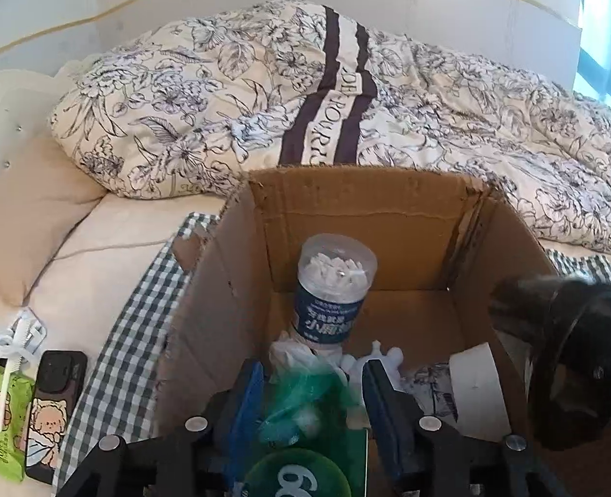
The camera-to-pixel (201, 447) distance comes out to 6.4 cm.
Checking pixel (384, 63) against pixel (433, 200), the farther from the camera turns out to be pixel (384, 63).
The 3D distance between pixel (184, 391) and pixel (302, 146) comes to 40.1 cm.
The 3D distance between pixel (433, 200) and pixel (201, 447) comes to 24.7 cm.
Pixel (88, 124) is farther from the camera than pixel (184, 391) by 33.7 cm.
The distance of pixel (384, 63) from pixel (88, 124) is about 69.8 cm.
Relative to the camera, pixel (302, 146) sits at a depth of 44.9 cm.
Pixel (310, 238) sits 25.9 cm from the camera.
